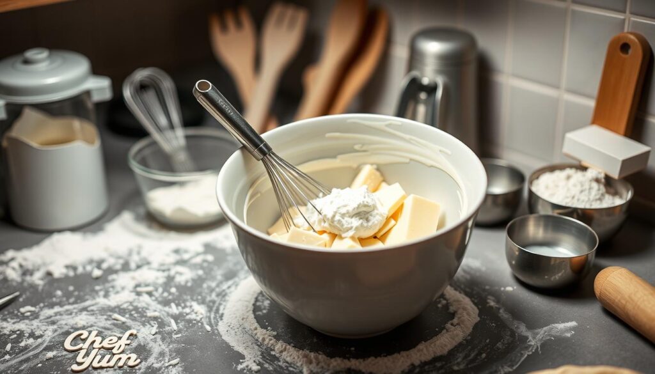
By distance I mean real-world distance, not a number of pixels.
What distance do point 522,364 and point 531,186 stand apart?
0.30m

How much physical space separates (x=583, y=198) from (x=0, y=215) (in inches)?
34.5

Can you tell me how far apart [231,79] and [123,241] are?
58 centimetres

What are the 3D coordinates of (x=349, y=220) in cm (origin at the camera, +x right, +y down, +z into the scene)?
(2, 4, 73)

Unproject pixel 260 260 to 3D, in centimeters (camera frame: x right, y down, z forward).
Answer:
(-7, 7, 66)

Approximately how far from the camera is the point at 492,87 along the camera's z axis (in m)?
1.06

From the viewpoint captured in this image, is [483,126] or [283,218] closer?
[283,218]

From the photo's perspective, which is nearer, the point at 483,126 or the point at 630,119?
the point at 630,119

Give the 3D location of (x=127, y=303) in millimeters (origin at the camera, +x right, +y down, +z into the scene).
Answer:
(-258, 151, 838)

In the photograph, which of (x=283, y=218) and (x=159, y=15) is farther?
(x=159, y=15)

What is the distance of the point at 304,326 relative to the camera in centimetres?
78

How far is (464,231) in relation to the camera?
66cm

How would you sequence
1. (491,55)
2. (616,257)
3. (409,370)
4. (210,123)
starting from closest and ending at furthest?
(409,370)
(616,257)
(491,55)
(210,123)

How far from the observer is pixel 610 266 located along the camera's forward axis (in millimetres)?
847

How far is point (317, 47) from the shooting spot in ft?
4.38

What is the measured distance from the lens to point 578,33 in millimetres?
914

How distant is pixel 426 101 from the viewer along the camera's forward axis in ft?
3.40

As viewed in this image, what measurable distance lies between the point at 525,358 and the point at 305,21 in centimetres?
76

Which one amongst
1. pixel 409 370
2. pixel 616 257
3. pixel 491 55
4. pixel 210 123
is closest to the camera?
pixel 409 370

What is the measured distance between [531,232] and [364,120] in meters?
0.27

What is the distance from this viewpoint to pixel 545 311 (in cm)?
79

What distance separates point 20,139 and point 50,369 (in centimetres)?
36

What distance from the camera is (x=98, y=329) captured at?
79cm
